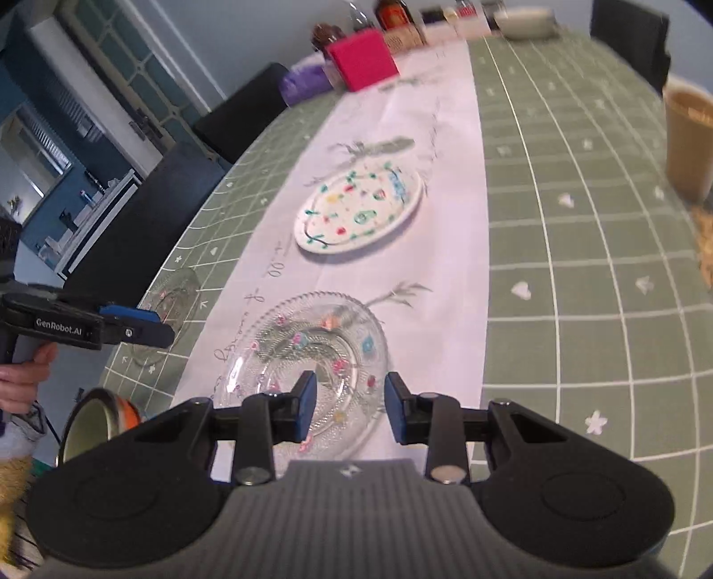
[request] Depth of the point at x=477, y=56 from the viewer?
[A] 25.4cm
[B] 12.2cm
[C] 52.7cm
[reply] C
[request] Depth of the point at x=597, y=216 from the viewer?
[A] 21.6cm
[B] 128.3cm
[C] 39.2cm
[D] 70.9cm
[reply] A
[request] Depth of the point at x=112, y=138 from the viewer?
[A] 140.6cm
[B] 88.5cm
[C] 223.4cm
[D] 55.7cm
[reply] A
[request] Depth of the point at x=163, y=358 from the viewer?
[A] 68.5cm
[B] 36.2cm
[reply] B
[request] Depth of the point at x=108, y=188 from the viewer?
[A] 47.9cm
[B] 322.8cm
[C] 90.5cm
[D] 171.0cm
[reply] D
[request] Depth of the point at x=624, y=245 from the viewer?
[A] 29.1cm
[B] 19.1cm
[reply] B
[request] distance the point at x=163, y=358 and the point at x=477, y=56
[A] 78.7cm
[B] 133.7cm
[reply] A
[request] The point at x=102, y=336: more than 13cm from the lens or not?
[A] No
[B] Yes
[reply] B
